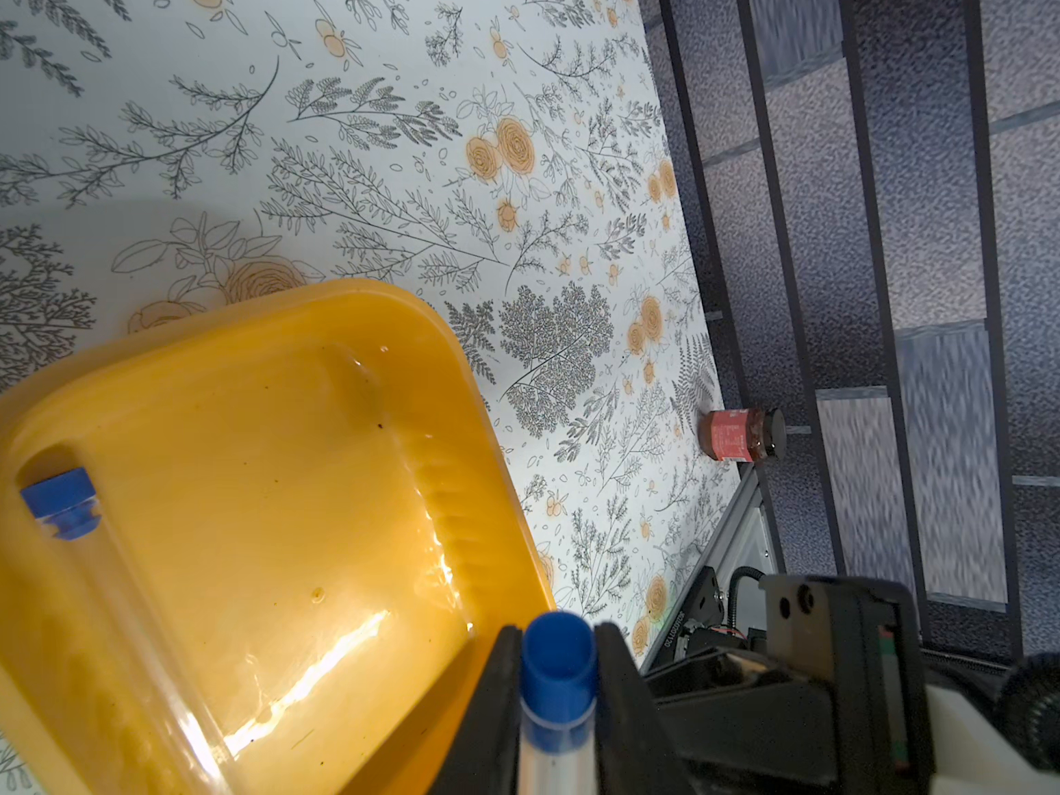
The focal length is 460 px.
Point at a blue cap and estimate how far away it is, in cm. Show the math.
Position in the image: (59, 496)
Opposite edges: (52, 477), (75, 537)
Size in the image = √((75 − 52)² + (537 − 477)²) = 64 px
Real size ≈ 2.0 cm
Depth = focal length × real size / size in the image = 460 × 2.0 / 64 = 14.4 cm
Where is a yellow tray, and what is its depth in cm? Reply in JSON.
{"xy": [278, 431], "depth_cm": 21.2}
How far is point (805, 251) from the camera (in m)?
0.56
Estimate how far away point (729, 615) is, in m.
0.55
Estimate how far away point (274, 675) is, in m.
0.20
